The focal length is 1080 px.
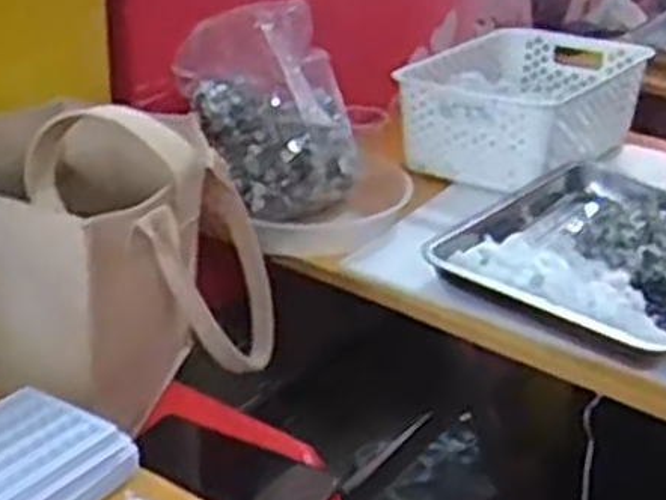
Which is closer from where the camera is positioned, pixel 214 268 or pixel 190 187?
pixel 190 187

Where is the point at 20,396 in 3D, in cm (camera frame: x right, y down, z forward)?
(-20.2, 9.5, 69.2)

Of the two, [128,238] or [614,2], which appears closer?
[128,238]

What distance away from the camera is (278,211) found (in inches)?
44.30

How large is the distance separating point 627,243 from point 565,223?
7.7cm

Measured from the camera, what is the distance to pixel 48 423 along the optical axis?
67.5 centimetres

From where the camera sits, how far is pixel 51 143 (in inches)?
30.91

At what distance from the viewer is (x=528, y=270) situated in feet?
3.16

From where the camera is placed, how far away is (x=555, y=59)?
57.20 inches

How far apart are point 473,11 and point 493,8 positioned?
6.8 cm

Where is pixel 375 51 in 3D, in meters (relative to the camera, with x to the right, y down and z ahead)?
(0.058, -0.267, 1.514)

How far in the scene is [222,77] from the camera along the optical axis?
111.1 cm

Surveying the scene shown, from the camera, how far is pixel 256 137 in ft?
3.66

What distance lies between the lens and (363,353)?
138.2cm

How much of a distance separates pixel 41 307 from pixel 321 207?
47.8cm

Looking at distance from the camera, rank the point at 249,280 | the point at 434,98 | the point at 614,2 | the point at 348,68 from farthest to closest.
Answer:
1. the point at 614,2
2. the point at 348,68
3. the point at 434,98
4. the point at 249,280

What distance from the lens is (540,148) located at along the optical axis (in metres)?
1.19

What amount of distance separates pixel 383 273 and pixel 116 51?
331 millimetres

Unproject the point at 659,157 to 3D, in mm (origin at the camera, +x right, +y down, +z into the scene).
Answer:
(401, -112, 1358)

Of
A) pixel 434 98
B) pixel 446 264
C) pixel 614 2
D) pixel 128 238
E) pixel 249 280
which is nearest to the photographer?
pixel 128 238

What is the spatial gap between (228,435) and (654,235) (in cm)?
50.5

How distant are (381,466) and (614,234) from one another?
504 mm

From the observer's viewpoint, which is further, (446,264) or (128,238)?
(446,264)
